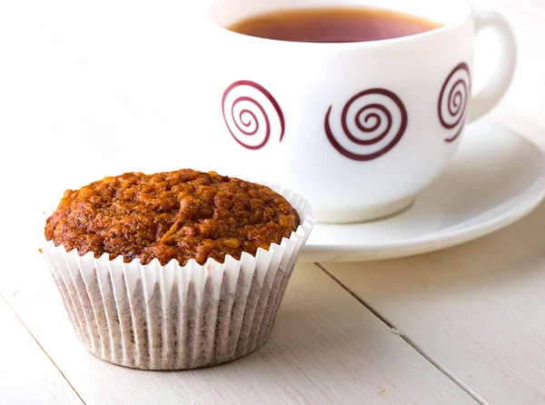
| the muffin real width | 6.7 cm |
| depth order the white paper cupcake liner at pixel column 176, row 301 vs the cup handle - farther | the cup handle |
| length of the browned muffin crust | 6.9 cm |
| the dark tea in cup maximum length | 7.0 cm |
